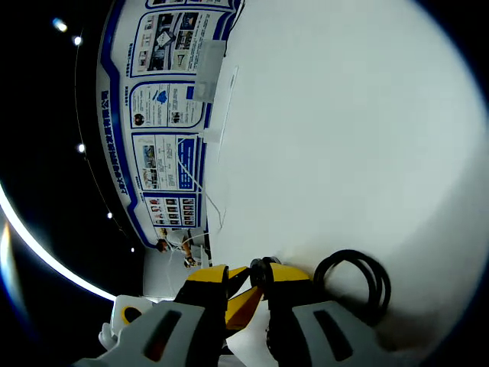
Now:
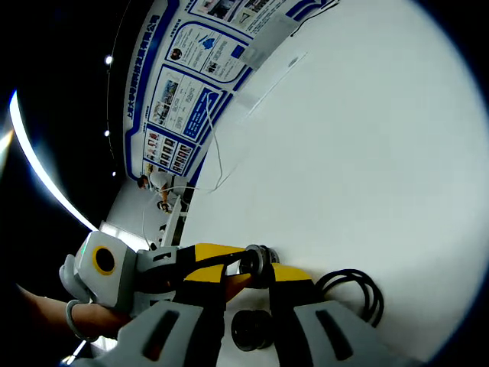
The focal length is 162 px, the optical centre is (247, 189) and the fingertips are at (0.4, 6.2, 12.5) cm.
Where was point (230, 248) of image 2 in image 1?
[238, 269]
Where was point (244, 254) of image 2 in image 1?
[249, 271]
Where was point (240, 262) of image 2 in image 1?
[250, 279]
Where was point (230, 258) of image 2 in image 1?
[240, 277]
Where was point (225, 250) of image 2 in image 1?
[234, 272]
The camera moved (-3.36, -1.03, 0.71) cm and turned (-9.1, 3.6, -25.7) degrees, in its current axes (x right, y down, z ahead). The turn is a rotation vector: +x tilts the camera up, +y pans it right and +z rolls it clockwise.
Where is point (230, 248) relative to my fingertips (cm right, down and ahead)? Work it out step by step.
Match in image 1: (238, 269)
Lens distortion: too large to triangulate
Depth ≈ 14.3 cm
Right of the camera ≈ -1.6 cm
Down from the camera ≈ 5.5 cm
From the fingertips = (right, down, depth) - fingertips = (-1.6, 5.5, 14.3) - (0.4, 6.2, 12.5) = (-2.0, -0.7, 1.8) cm
Is that point where the fingertips would close? no
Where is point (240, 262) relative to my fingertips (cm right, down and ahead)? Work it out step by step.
Match in image 1: (250, 279)
Lens distortion: too large to triangulate
Depth ≈ 14.0 cm
Right of the camera ≈ -0.7 cm
Down from the camera ≈ 6.8 cm
From the fingertips = (right, down, depth) - fingertips = (-0.7, 6.8, 14.0) - (0.4, 6.2, 12.5) = (-1.1, 0.6, 1.5) cm
Is that point where the fingertips would close? maybe
